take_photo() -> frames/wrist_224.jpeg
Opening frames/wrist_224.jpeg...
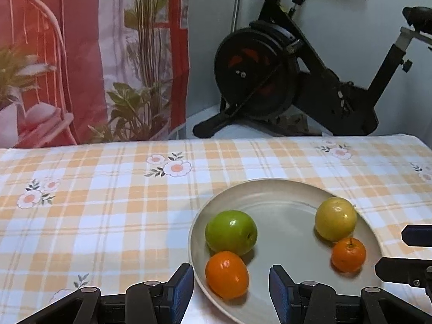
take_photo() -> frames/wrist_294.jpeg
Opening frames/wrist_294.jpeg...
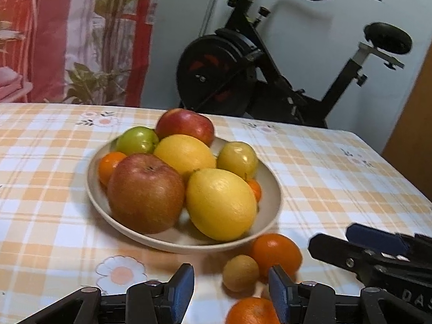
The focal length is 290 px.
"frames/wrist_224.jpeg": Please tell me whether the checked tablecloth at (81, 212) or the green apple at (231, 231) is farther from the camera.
the checked tablecloth
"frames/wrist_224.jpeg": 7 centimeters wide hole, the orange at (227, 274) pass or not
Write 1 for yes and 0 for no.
1
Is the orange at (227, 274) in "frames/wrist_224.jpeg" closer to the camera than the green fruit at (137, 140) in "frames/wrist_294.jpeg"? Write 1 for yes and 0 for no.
1
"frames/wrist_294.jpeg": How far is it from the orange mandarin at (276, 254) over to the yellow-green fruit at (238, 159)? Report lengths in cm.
around 12.0 centimeters
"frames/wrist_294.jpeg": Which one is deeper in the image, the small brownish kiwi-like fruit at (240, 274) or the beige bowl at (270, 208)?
the beige bowl
